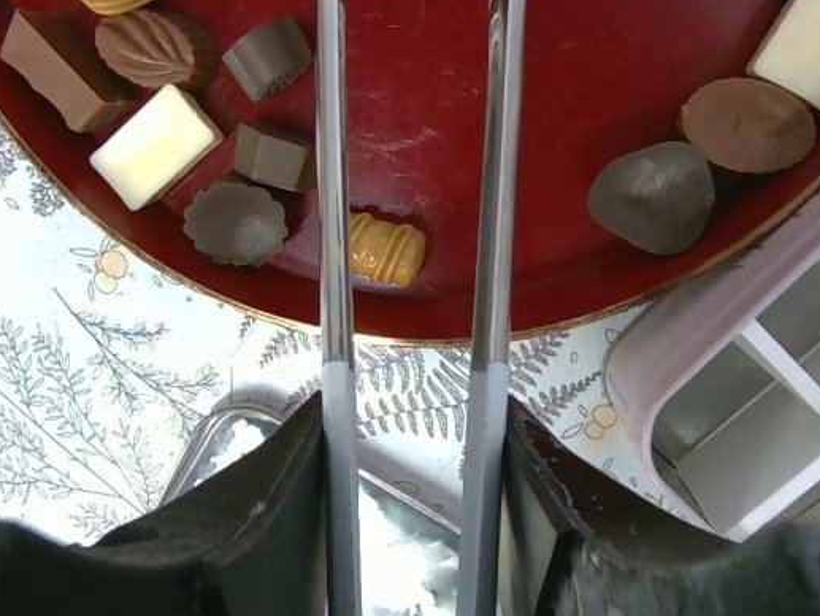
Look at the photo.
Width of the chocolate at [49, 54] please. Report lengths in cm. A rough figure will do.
2 cm
